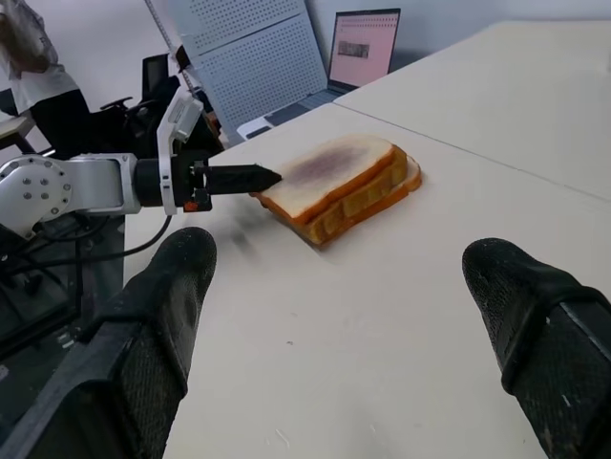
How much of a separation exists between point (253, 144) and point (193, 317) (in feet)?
1.813

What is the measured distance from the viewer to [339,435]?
0.647ft

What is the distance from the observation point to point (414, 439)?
182 millimetres

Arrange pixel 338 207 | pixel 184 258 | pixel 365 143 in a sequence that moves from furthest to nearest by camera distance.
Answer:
1. pixel 365 143
2. pixel 338 207
3. pixel 184 258

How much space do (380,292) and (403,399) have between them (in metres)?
0.087

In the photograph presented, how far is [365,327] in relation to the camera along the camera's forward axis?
251 mm

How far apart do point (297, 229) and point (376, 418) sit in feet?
0.602

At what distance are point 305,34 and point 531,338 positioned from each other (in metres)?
1.551

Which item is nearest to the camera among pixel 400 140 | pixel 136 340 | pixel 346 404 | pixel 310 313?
pixel 136 340

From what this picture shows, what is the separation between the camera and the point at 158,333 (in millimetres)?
67

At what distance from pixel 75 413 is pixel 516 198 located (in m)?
0.336

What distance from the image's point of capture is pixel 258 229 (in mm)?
398

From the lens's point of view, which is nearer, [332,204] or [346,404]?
[346,404]

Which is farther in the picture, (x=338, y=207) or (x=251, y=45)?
(x=251, y=45)

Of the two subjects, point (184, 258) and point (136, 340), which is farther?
point (184, 258)

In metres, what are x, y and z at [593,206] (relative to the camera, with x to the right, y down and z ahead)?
(0.214, -0.018, 0.277)

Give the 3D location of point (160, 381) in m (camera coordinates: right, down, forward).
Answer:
(-0.026, 0.027, 0.068)

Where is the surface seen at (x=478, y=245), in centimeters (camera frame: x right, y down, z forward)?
(4.4, 0.4, 9.6)

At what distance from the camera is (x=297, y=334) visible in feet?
0.871

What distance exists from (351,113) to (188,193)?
33.5 cm

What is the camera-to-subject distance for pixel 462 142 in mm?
411

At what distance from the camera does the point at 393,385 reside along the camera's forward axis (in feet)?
0.685

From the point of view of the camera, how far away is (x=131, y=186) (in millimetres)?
347
